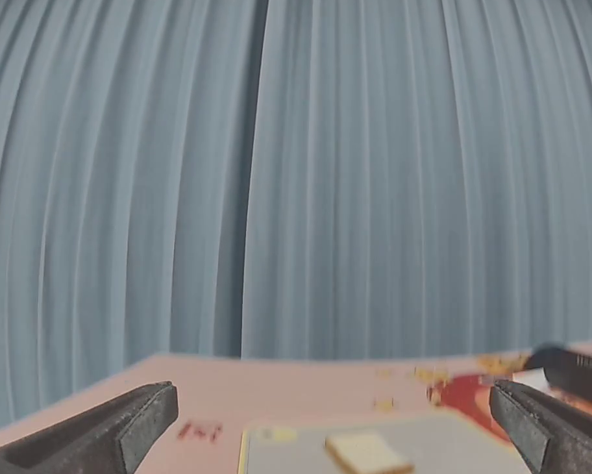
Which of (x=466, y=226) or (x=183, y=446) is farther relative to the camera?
(x=466, y=226)

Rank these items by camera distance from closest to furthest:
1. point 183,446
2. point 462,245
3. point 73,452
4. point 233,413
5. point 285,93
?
point 73,452, point 183,446, point 233,413, point 462,245, point 285,93

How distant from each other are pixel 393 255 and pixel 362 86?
671 mm

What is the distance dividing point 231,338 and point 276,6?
1.358 metres

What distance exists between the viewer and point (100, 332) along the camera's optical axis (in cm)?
120.6

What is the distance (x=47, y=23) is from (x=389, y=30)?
174.9cm

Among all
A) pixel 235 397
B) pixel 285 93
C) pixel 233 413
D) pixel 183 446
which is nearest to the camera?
pixel 183 446

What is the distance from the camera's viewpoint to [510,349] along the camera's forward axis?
3.666 feet

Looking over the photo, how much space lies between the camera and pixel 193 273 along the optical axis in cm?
119.1

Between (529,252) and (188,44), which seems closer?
(529,252)

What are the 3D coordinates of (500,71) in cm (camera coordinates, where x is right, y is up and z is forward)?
(89.9, 73.5, 124.5)

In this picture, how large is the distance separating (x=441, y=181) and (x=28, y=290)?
1.739 m

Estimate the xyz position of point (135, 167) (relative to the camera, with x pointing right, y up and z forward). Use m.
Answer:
(-0.624, 0.263, 1.240)

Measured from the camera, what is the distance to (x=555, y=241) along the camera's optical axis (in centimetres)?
116.8

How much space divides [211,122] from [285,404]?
108.8cm

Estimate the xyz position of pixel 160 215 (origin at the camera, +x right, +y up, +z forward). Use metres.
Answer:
(-0.507, 0.076, 1.225)

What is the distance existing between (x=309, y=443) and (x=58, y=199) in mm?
1422

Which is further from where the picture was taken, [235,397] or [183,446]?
[235,397]

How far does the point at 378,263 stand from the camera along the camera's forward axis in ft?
3.864

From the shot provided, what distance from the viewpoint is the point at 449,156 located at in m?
1.211

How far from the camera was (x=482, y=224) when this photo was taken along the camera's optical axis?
1178 millimetres

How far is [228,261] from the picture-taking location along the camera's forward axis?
118.7cm

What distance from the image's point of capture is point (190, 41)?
1.291 m
